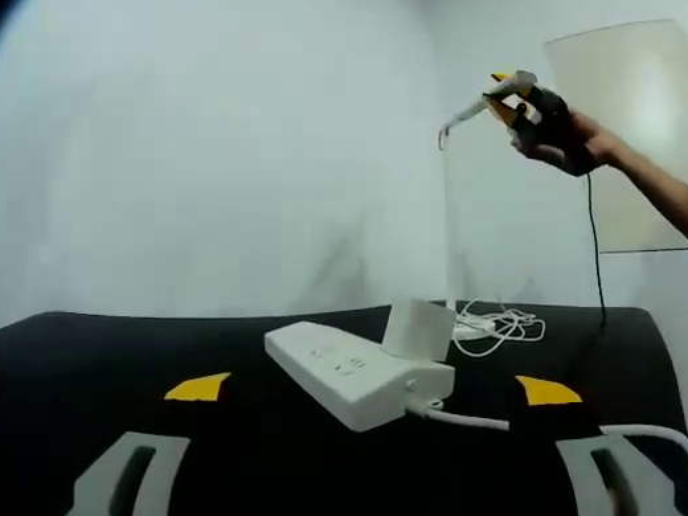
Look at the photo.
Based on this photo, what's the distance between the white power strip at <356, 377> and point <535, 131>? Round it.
33 cm
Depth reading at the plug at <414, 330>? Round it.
22 cm
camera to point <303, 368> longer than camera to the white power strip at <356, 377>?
yes
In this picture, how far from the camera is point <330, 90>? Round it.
71 cm
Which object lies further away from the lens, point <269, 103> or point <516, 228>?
point <516, 228>
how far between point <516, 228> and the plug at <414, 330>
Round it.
73 cm
